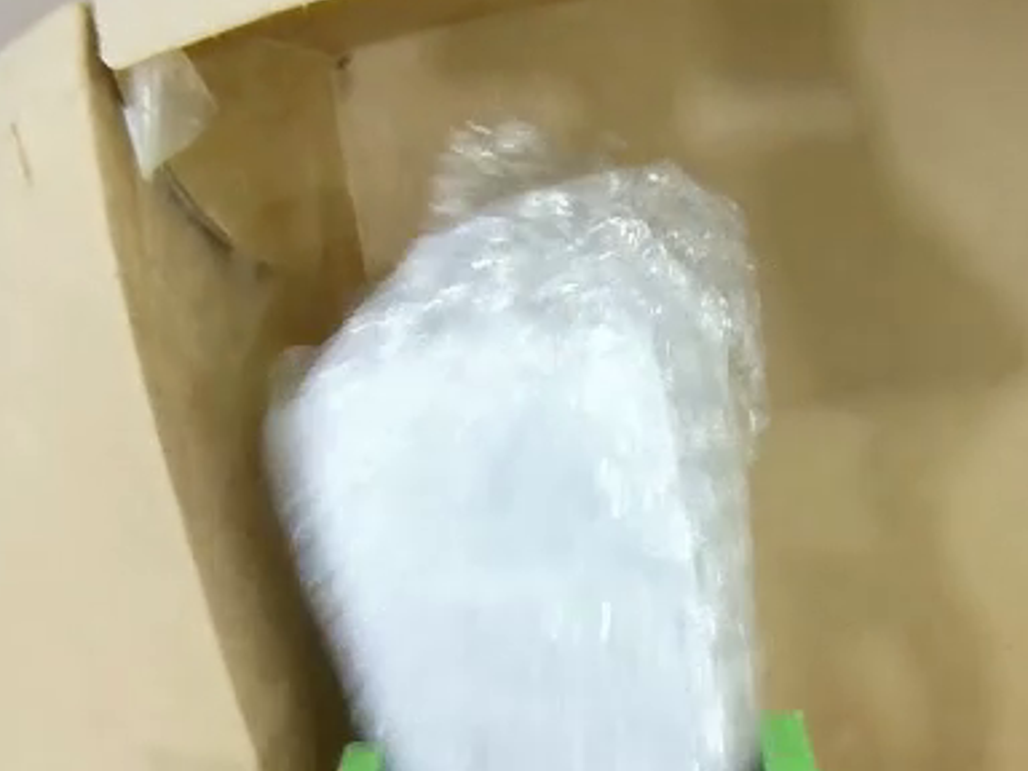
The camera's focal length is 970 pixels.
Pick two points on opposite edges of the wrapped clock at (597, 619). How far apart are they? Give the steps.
True size ≈ 6.0 cm
Endpoints: (324, 627), (749, 616)
Apparent size = √((749 − 324)² + (627 − 616)²) = 425 px
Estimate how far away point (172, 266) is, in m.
0.129
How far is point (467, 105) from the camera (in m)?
0.186
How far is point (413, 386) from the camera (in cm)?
11.7
